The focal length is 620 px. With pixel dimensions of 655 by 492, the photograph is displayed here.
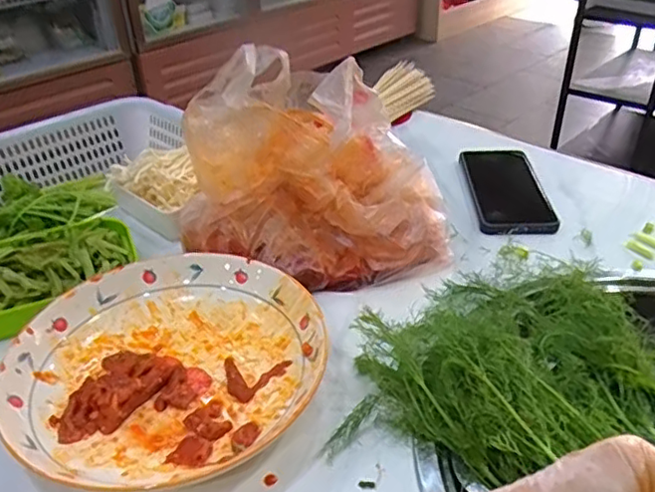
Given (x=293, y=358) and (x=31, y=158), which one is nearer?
(x=293, y=358)

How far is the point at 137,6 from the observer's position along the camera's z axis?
76.17 inches

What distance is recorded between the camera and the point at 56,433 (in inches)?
16.28

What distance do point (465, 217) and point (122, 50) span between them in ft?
5.592

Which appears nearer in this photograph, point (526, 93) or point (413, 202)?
point (413, 202)

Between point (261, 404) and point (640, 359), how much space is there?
28.3 centimetres

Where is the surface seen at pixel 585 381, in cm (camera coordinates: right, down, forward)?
(18.6, 9.8, 44.3)

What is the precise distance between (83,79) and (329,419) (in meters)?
1.887

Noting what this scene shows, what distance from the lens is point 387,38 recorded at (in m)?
2.699

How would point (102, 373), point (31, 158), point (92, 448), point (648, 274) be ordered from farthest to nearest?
point (31, 158), point (648, 274), point (102, 373), point (92, 448)

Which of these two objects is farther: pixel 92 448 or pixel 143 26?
pixel 143 26

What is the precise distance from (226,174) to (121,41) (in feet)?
5.653

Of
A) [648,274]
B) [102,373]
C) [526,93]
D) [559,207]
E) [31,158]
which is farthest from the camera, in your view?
[526,93]

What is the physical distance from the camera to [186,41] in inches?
83.84

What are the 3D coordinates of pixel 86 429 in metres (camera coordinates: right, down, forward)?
(-0.165, 0.126, 0.421)

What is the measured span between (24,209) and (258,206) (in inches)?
18.25

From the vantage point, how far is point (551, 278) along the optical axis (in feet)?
1.758

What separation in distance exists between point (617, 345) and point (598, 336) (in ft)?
0.049

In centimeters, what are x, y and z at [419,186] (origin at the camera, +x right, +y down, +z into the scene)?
(8.2, -5.3, 55.0)

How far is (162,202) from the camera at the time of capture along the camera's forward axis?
2.034 ft

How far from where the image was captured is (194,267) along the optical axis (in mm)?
529

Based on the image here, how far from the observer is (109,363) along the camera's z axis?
46.9 cm

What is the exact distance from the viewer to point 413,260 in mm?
546
